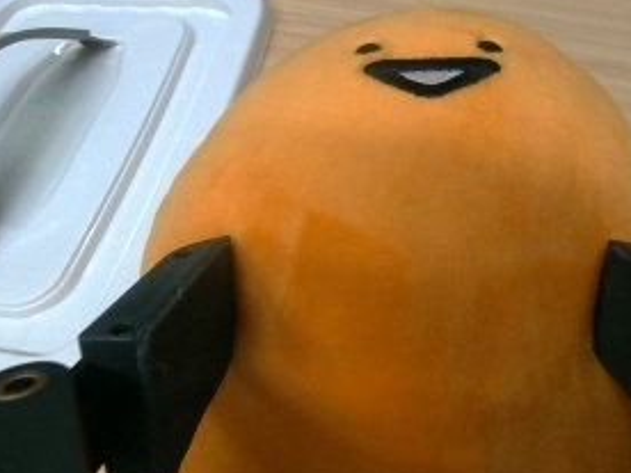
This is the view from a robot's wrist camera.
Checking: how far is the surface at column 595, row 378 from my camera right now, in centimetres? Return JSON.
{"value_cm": 8.6}
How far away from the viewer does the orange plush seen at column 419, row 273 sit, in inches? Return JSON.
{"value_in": 3.3}
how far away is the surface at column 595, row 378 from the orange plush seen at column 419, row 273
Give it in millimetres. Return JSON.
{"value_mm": 39}
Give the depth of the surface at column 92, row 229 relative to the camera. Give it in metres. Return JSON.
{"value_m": 0.214}
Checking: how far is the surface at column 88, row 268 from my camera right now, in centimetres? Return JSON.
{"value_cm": 20.9}
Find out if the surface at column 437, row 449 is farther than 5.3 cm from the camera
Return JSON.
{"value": true}
